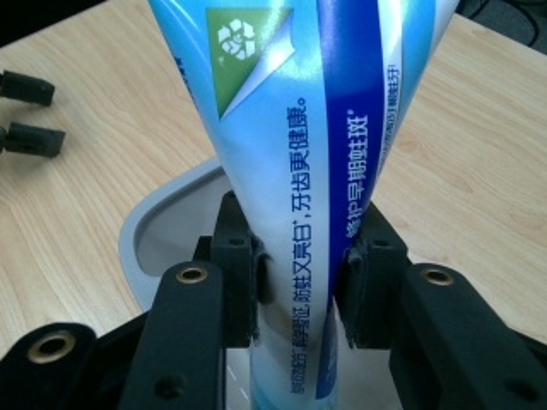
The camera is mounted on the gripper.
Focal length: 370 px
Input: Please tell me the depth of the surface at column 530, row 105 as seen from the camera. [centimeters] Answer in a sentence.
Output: From the lens, the surface at column 530, row 105 is about 31.2 cm away.
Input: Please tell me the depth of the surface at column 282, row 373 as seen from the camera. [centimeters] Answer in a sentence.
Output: From the lens, the surface at column 282, row 373 is about 8.7 cm away.
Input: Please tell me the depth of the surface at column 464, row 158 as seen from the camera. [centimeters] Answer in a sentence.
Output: From the lens, the surface at column 464, row 158 is about 28.7 cm away.
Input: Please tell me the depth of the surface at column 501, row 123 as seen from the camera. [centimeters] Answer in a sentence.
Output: From the lens, the surface at column 501, row 123 is about 30.3 cm away.
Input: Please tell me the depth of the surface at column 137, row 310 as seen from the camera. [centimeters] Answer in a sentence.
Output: From the lens, the surface at column 137, row 310 is about 23.4 cm away.
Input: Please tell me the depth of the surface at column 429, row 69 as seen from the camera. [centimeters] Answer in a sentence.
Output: From the lens, the surface at column 429, row 69 is about 34.0 cm away.
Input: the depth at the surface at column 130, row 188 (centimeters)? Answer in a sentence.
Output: The range from the camera to the surface at column 130, row 188 is 28.6 cm.
